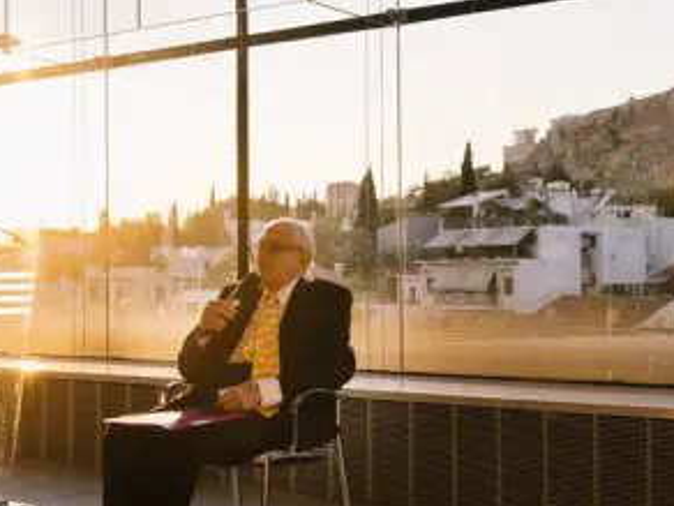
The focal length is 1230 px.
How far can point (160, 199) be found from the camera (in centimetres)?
731

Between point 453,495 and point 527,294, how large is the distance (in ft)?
3.44

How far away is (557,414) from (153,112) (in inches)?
132

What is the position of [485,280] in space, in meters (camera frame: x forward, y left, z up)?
(6.02, -0.73, -0.13)

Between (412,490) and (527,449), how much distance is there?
2.09 ft

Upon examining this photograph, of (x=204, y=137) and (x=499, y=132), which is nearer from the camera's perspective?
(x=499, y=132)

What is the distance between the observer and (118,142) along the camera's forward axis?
24.6 ft

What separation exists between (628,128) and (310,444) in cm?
225

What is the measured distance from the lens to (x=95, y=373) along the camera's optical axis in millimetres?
6760

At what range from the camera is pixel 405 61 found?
6.24 metres

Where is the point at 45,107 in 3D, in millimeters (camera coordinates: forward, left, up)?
(7914, 1882, 941)

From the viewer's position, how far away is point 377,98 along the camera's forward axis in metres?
6.35

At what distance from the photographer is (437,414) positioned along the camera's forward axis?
5.42 metres

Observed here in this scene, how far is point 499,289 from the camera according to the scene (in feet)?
19.6

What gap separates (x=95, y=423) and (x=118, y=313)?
1007 millimetres

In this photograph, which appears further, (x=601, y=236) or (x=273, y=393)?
(x=601, y=236)

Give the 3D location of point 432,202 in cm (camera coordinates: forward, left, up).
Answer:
(617, -48, 26)

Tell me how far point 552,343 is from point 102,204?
10.3 ft

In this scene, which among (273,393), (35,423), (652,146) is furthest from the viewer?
(35,423)

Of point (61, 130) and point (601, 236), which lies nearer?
point (601, 236)

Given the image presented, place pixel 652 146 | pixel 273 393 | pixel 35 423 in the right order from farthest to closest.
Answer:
pixel 35 423 → pixel 652 146 → pixel 273 393

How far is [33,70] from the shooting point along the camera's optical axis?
26.2ft

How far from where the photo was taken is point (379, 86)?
6.35 m
